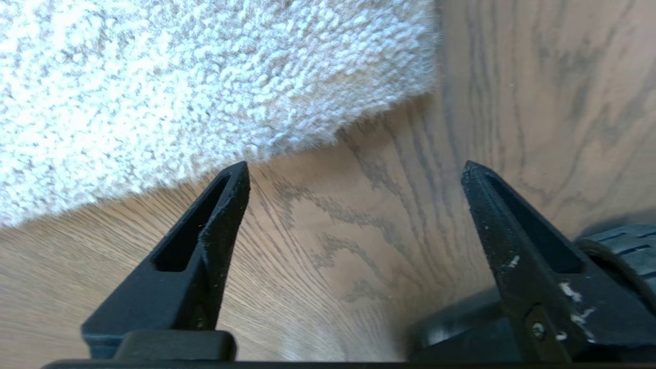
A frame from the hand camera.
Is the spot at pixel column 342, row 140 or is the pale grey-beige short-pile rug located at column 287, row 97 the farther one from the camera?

spot at pixel column 342, row 140

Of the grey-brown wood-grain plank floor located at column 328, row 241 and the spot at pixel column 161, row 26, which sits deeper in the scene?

grey-brown wood-grain plank floor located at column 328, row 241

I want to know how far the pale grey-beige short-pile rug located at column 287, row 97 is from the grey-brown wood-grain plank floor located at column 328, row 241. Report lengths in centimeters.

15.6

